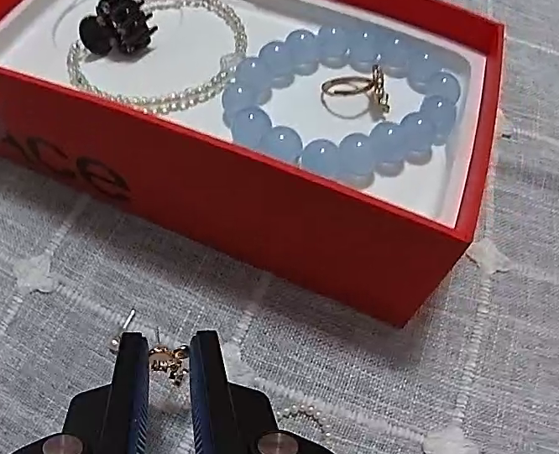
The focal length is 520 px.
1. So how far is the spot at (488, 307) from the spot at (365, 199) (millimetres)?
78 mm
2. The spot at (75, 117) and the spot at (365, 199): which one is nearer to the camera?
the spot at (365, 199)
3. Could you check which is nearer to the camera, the spot at (488, 307) or the spot at (143, 137)?
the spot at (143, 137)
4. depth from camera for the spot at (258, 281)
Give it in millimetres.
166 mm
5. Which one's further back, the spot at (531, 232) or the spot at (260, 88)?
the spot at (531, 232)
6. What's the length of the vector from the spot at (143, 137) to the spot at (258, 281) (millimetres)?
61 mm
7. Distance between the spot at (75, 117) and the spot at (260, 88) please
Give it in millimetres.
57 mm
